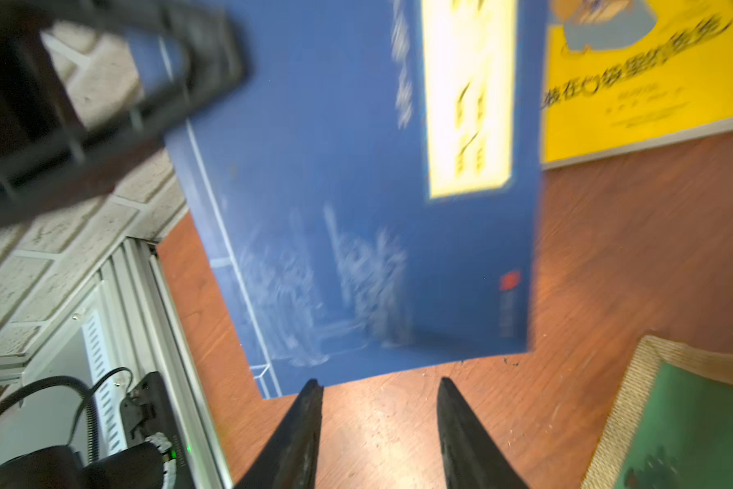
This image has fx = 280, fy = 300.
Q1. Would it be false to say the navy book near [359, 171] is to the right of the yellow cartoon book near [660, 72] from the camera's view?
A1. yes

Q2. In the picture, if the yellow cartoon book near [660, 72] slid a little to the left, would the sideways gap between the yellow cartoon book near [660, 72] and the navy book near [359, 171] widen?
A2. no

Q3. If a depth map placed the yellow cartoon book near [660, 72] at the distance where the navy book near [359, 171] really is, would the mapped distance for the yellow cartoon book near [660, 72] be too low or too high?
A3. too low

